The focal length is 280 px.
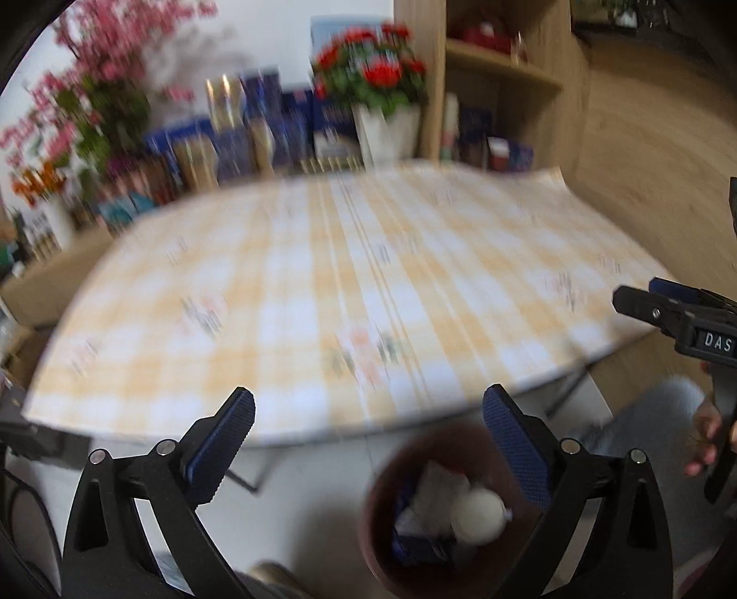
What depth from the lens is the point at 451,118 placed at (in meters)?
0.590

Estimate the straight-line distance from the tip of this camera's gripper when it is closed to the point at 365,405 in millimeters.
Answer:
82

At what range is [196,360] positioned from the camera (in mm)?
226

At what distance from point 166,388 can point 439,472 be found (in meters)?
0.341

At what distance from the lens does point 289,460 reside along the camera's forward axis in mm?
603

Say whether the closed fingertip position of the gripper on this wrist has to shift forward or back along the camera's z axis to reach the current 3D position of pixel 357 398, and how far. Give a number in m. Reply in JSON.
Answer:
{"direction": "forward", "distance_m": 0.076}

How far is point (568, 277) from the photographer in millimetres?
325

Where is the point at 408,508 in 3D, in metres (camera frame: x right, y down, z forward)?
(0.052, 0.249, 0.282)

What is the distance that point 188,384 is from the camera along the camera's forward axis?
207 mm

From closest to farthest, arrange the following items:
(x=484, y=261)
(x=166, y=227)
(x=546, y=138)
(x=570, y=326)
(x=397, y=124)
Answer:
(x=570, y=326) < (x=484, y=261) < (x=166, y=227) < (x=397, y=124) < (x=546, y=138)

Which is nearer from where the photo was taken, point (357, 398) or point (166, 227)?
point (357, 398)

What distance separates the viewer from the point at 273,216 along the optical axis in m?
0.441

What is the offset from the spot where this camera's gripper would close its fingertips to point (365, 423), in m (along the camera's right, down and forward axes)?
(0.000, 0.049, 0.061)

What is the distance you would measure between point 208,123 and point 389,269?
0.812 m

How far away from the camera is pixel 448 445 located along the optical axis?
0.349 m

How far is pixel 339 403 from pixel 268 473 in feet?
1.773

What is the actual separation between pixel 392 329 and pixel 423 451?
193 millimetres

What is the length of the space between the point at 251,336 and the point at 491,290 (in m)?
0.260

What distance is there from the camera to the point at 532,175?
2.310 feet

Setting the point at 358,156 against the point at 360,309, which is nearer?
the point at 360,309

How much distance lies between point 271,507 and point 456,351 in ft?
1.921

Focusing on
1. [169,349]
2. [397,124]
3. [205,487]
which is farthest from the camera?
[397,124]

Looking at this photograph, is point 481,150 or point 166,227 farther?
point 481,150

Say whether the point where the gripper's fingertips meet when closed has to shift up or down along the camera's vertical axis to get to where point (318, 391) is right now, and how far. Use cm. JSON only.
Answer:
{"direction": "down", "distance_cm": 3.1}

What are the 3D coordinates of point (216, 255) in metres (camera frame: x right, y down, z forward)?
(-0.210, -0.071, 0.355)

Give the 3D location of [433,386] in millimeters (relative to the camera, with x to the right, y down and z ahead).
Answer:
(53, 63, 214)

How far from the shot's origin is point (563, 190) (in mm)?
658
